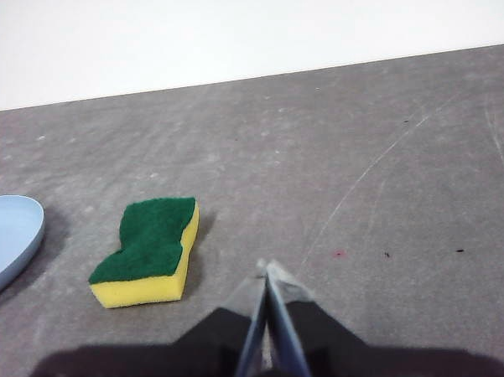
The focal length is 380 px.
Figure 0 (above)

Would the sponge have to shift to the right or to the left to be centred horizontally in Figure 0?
right
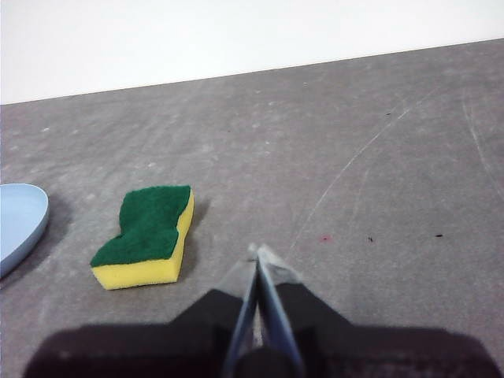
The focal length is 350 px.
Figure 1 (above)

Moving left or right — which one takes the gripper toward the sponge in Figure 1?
left
